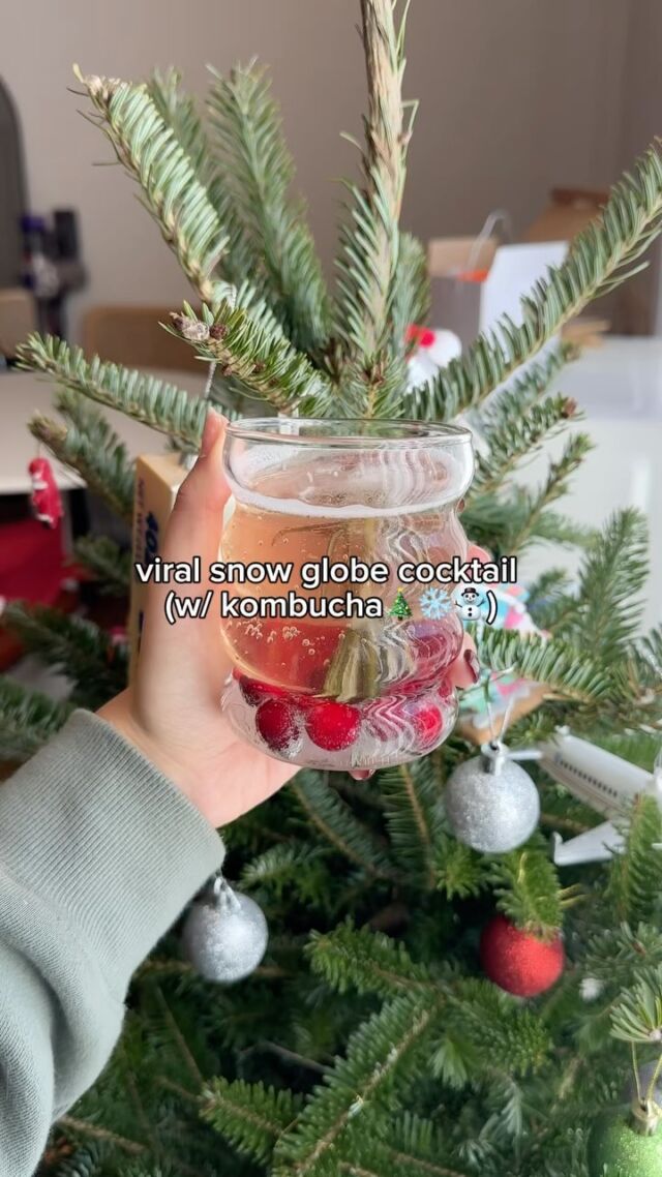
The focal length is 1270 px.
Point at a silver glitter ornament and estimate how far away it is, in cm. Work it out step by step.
Pixel: (491, 801)
Opposite edges: (489, 744), (494, 853)
Apparent size = sqrt((494 - 489)**2 + (853 - 744)**2) = 109 px
Physical size ~ 5.0 cm
Distance from the camera = focal length * physical size / apparent size = 1270 * 5.0 / 109 = 58.3 cm
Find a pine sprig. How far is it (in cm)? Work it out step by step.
Pixel: (266, 204)
Opposite edges: (231, 71), (311, 352)
Apparent size = sqrt((311 - 231)**2 + (352 - 71)**2) = 292 px
Physical size ~ 13.7 cm
Distance from the camera = focal length * physical size / apparent size = 1270 * 13.7 / 292 = 59.6 cm
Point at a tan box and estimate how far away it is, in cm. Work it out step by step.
Pixel: (150, 529)
Opposite edges: (128, 676), (161, 455)
Apparent size = sqrt((161 - 128)**2 + (676 - 455)**2) = 223 px
Physical size ~ 10.7 cm
Distance from the camera = focal length * physical size / apparent size = 1270 * 10.7 / 223 = 60.9 cm
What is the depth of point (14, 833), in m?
0.52
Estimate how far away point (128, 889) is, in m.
0.53
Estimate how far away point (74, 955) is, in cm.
50.8
